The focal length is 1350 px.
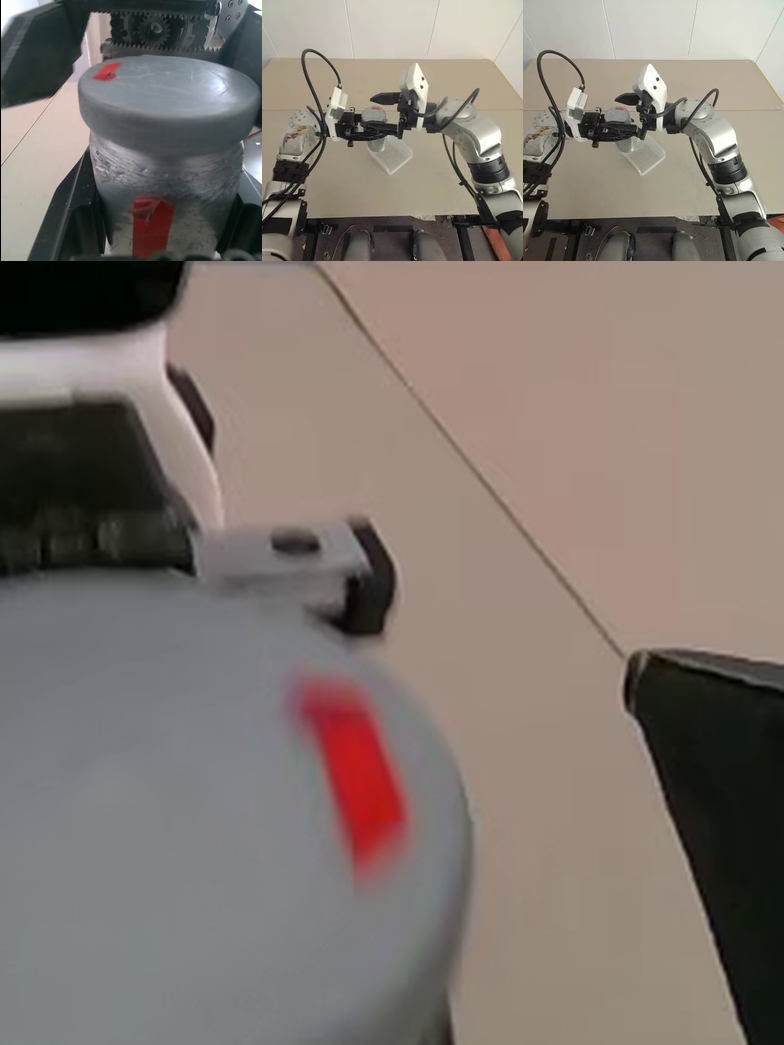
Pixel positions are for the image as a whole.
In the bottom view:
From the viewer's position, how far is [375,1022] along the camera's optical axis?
7.6 cm

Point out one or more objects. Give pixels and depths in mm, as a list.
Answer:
- grey lid [103, 869]: 78 mm

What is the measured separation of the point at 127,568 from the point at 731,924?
62mm

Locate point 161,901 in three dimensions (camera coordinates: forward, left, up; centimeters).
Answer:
(7.7, 1.3, -1.4)

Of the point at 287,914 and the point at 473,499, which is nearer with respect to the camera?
the point at 287,914

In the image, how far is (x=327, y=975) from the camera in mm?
76

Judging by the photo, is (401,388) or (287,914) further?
(401,388)

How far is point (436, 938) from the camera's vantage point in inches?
3.17

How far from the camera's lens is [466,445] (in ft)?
1.841

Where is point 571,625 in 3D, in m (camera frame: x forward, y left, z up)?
(0.474, -0.059, 0.010)

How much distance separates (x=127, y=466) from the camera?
0.449 ft

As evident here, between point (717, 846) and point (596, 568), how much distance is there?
1.367ft

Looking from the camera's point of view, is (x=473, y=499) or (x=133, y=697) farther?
(x=473, y=499)

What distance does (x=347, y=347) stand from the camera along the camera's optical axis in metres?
0.617

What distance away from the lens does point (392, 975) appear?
77mm

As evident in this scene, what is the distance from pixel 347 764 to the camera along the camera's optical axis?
8.8 centimetres

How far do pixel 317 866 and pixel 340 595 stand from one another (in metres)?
0.066

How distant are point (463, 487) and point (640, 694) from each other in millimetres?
434
